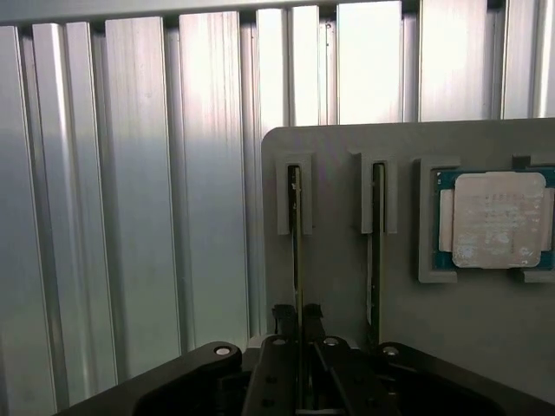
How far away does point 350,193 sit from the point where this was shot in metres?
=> 0.162 m
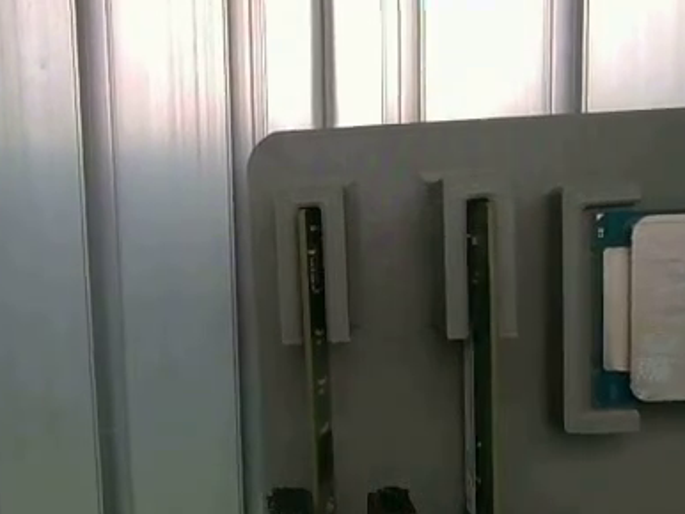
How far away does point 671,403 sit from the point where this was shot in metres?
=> 0.172 m
